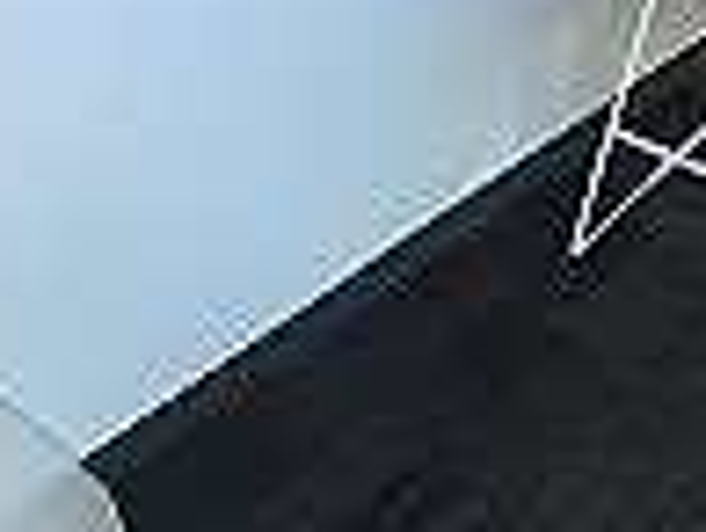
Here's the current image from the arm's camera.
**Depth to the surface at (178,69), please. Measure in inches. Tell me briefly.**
The surface at (178,69) is at a depth of 36.5 in.

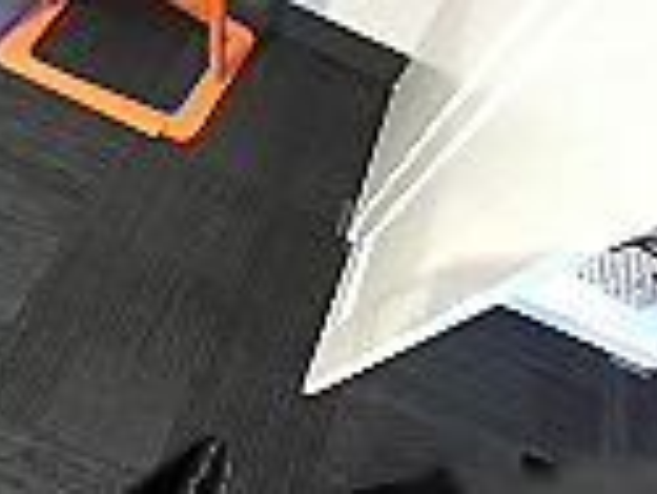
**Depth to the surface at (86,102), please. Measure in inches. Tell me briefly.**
The surface at (86,102) is at a depth of 39.4 in.

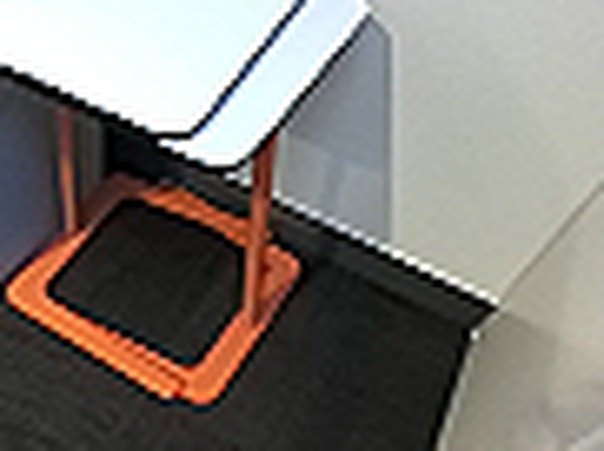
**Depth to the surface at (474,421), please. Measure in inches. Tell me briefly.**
The surface at (474,421) is at a depth of 39.2 in.

